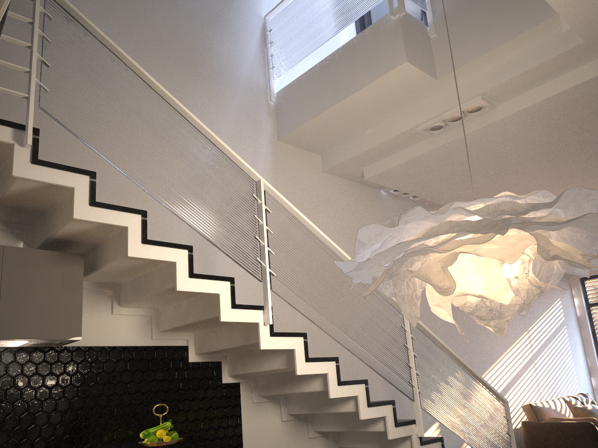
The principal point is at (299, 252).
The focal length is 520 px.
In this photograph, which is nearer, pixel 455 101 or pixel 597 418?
pixel 455 101

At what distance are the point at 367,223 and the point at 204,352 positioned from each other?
106 inches

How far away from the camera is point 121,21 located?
4246mm

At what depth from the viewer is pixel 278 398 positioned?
436cm

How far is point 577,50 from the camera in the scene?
3760 mm

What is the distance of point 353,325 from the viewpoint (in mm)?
3831

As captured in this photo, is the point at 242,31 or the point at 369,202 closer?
the point at 242,31

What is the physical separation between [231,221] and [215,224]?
0.13 m

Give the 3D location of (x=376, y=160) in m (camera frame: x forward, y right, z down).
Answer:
(5.33, 0.80, -0.95)

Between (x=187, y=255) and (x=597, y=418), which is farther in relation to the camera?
(x=597, y=418)

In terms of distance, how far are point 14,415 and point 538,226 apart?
2.99 metres

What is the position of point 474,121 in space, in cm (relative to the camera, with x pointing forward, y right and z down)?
(460, 156, -117)

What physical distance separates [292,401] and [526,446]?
3954mm

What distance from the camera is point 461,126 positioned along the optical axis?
4.69m

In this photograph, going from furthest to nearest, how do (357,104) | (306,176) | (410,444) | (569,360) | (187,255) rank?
(569,360), (306,176), (357,104), (410,444), (187,255)

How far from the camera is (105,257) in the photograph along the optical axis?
10.4 feet

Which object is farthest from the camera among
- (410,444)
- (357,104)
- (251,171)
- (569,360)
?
(569,360)

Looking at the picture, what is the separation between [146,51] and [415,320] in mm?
3472

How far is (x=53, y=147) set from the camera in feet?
11.8

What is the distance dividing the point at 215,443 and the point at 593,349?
793cm

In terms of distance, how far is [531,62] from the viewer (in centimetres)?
394

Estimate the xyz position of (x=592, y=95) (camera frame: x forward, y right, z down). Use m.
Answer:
(4.16, 2.36, -1.26)

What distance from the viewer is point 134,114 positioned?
9.83 feet
